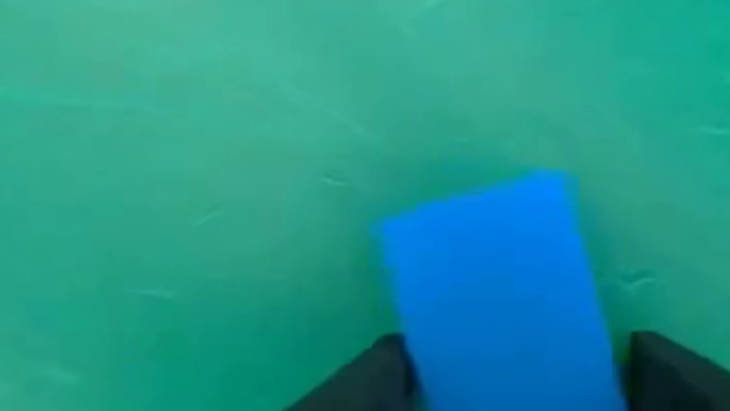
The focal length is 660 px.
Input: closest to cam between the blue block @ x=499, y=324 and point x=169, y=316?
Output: The blue block @ x=499, y=324
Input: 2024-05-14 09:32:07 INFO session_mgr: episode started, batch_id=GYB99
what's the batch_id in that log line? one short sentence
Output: The batch_id is GYB99.
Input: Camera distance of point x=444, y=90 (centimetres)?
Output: 11.9 centimeters
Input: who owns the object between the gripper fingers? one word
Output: Unknown
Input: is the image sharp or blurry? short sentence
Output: The image is noticeably blurry.
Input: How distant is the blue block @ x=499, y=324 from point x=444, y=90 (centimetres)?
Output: 4.5 centimeters
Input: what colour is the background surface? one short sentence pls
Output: The surface is green, leaning towards teal.
